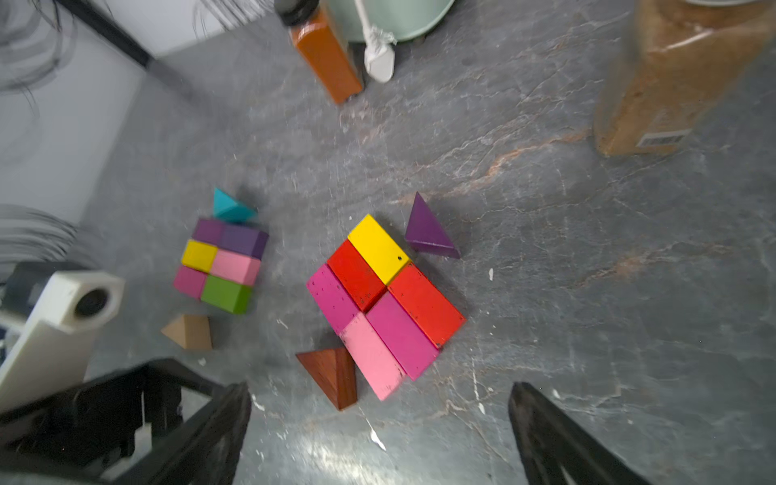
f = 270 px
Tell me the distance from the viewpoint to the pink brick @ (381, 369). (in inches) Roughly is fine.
8 inches.
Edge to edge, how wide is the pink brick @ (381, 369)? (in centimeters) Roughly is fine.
3 centimeters.
